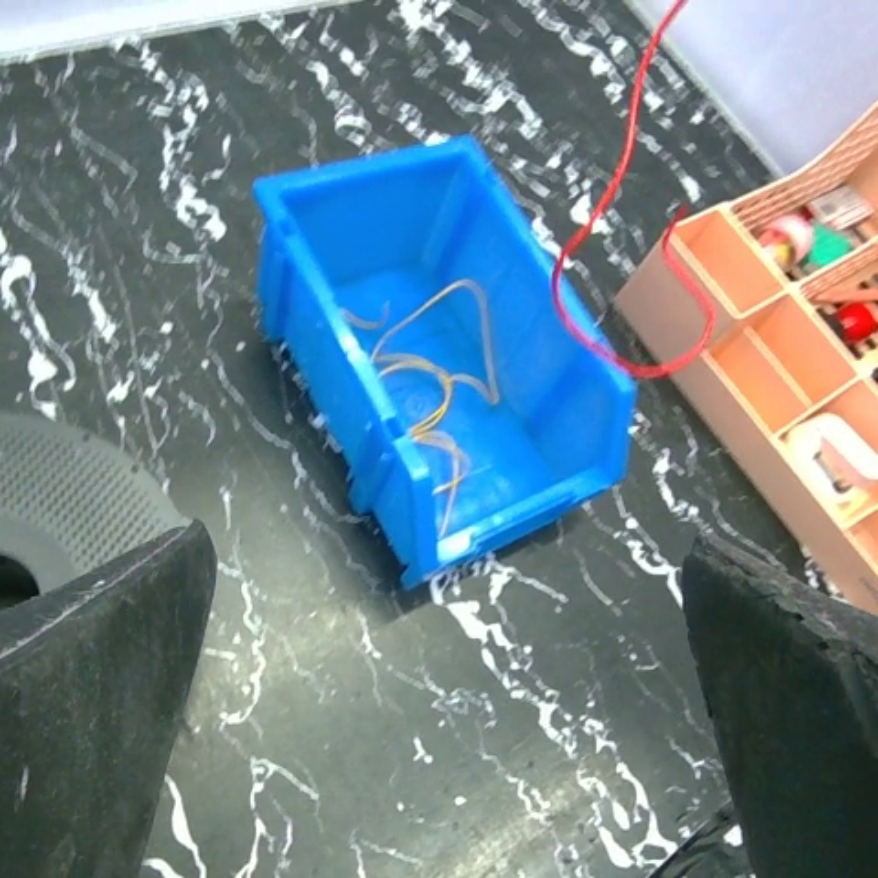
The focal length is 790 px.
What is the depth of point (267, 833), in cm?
41.2
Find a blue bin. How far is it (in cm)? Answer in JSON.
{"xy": [396, 224], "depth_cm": 54.0}
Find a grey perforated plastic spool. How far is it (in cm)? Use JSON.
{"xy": [8, 485], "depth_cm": 38.6}
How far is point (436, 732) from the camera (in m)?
0.458
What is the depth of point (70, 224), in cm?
53.4
